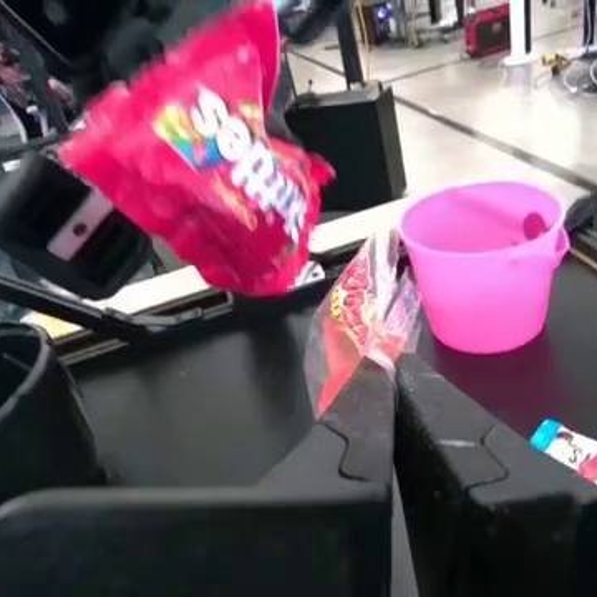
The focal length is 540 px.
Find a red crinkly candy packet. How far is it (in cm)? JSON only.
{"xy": [214, 184], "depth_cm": 14.1}
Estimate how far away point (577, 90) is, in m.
3.809
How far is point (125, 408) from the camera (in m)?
0.551
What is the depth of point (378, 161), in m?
2.708
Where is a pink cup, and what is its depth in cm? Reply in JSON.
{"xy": [483, 234], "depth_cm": 56.0}
